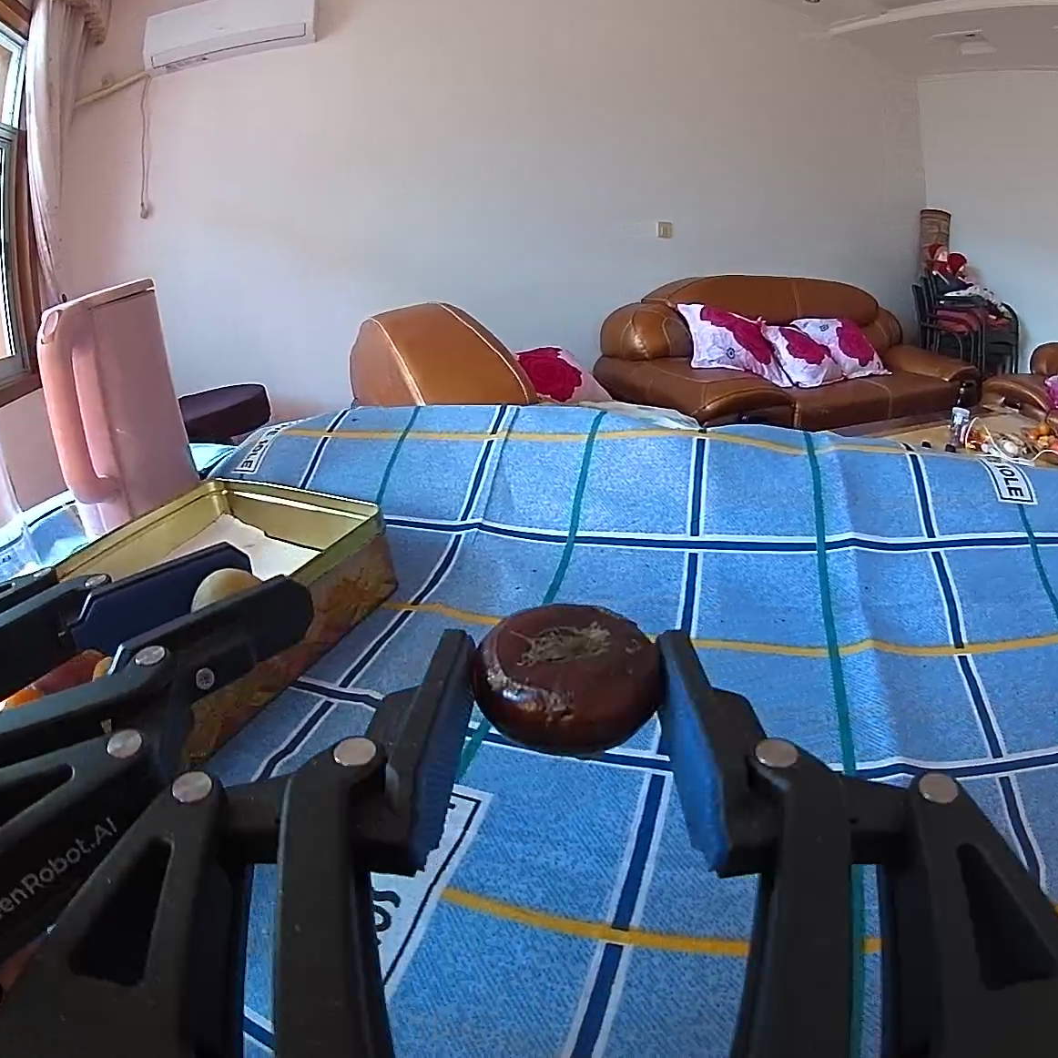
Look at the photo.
i need the depth for the dark red-brown fruit
roughly 9.9 cm
Please work out how wide the dark red-brown fruit is.
roughly 3.6 cm
I want to know how far the blue plaid cloth at (541, 941) is from the camera.
roughly 13.3 cm
